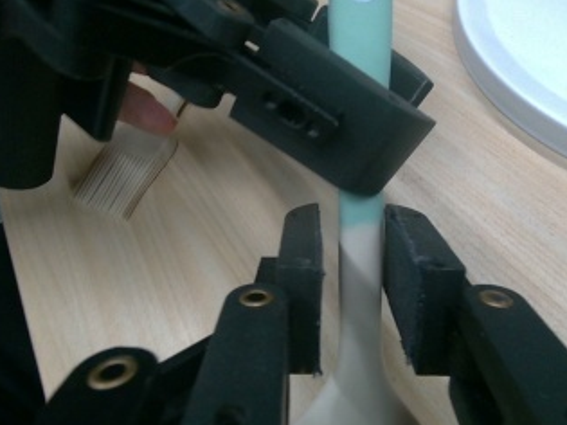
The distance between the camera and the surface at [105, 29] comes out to 2.7 in.
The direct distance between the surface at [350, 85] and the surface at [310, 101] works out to 0.3 in.
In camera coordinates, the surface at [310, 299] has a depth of 2.8 in.
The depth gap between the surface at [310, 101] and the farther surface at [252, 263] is 3.0 in.
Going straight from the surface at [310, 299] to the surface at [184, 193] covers 4.3 in.
